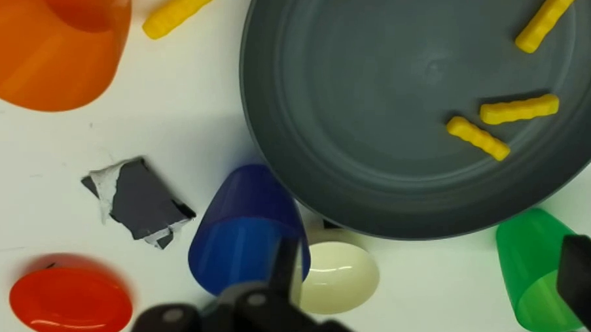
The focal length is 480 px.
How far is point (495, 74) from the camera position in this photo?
318mm

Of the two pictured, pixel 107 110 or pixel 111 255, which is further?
pixel 111 255

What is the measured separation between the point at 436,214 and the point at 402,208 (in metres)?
0.027

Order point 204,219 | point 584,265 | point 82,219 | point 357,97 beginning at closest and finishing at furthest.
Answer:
1. point 584,265
2. point 204,219
3. point 357,97
4. point 82,219

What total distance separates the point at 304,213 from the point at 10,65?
0.707 feet

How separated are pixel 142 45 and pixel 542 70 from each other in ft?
0.860

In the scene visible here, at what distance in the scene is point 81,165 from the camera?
36.0 cm

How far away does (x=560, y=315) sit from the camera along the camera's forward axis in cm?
36.2

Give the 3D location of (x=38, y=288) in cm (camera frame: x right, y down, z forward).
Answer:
(-21.0, 10.2, 41.0)

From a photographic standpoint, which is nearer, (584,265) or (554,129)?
(584,265)

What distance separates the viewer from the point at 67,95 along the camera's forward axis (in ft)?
0.839

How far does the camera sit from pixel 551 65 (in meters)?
0.314

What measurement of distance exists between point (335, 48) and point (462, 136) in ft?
0.361

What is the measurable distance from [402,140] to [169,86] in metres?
0.165

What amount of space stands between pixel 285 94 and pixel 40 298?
27.8cm

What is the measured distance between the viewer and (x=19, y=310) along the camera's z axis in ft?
1.369

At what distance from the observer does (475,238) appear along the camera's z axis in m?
0.403

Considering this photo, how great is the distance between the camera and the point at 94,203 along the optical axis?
1.239ft

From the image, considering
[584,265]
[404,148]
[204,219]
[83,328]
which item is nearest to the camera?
[584,265]

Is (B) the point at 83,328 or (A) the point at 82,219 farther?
(B) the point at 83,328

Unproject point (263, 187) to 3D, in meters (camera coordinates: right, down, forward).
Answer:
(-0.021, 0.015, 0.326)

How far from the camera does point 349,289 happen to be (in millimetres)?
400

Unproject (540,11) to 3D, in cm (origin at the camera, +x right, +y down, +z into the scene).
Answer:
(15.1, -9.6, 29.0)
